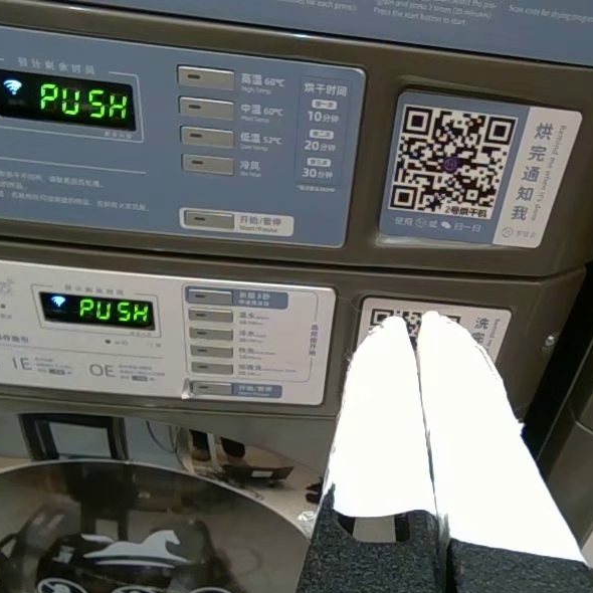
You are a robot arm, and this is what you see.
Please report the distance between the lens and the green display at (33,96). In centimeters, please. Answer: roughly 32.9 cm
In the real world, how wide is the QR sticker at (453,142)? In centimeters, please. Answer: roughly 6.1 cm
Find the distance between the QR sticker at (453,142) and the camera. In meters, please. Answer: roughly 0.353 m
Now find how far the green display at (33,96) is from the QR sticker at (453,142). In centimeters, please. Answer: roughly 21.7 cm
